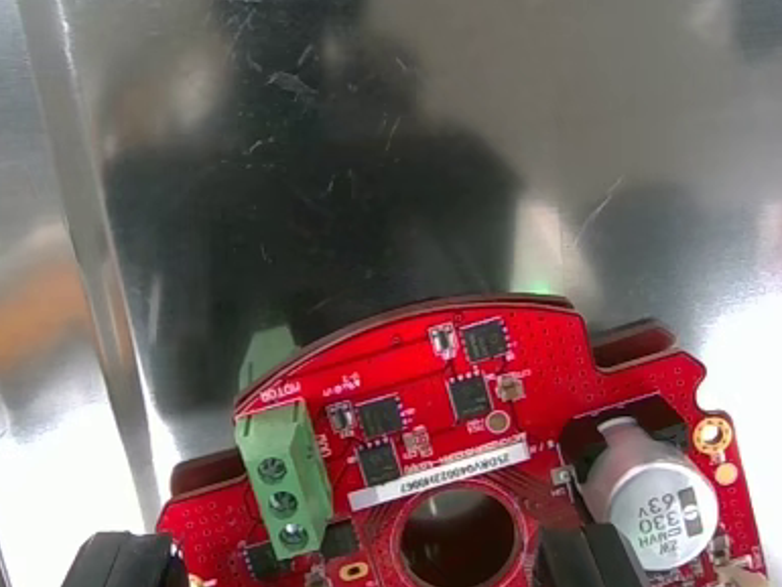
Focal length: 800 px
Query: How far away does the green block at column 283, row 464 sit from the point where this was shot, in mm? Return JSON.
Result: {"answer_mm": 109}
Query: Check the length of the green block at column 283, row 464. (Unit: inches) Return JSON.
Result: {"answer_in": 0.8}
